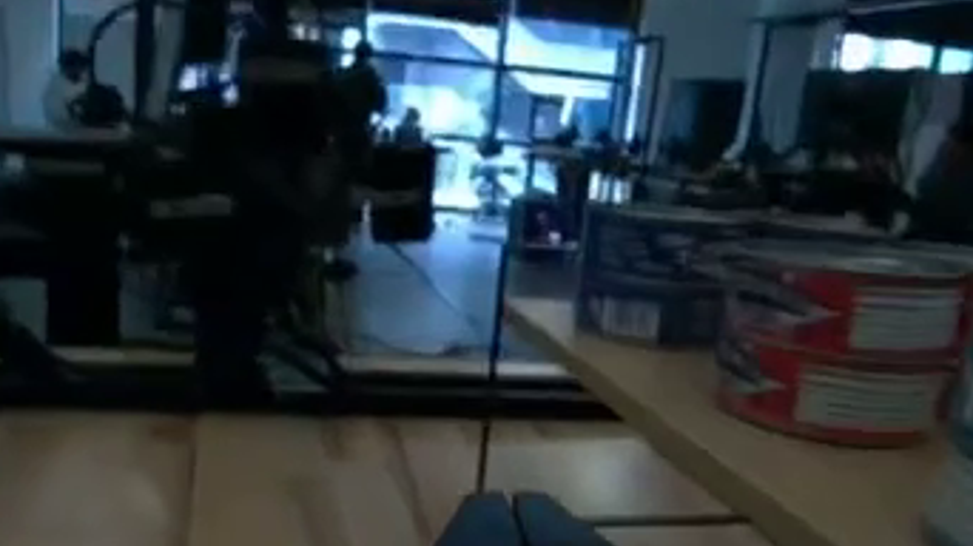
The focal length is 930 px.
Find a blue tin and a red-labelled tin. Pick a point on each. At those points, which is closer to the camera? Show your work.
Blue tin: pixel (650, 243), depth ≈ 45.6 cm
Red-labelled tin: pixel (846, 399), depth ≈ 32.9 cm
Depths: 32.9 < 45.6
Closer: red-labelled tin
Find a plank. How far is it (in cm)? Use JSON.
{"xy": [832, 499], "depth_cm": 28.2}
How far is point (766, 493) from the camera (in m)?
0.28
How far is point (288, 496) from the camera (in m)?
0.60
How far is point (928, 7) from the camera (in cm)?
450.8
